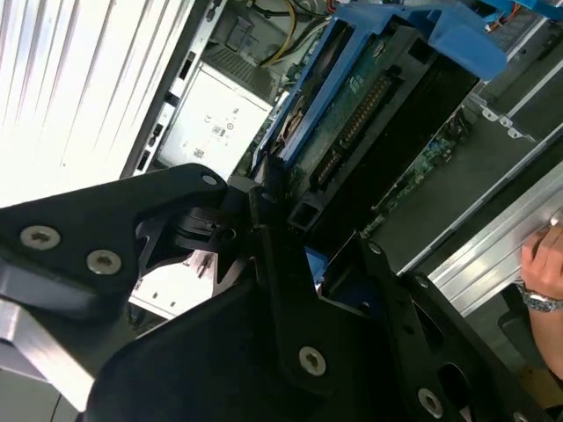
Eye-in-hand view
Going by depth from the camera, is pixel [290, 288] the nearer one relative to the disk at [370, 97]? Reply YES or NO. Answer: YES
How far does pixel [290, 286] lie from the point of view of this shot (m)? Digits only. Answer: 0.082
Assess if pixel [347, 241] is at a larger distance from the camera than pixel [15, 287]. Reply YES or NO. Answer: YES
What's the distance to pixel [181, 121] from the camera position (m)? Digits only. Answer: 0.351
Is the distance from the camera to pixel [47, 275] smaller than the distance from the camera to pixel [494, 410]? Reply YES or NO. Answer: YES
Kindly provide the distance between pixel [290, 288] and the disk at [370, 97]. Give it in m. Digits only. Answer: 0.065
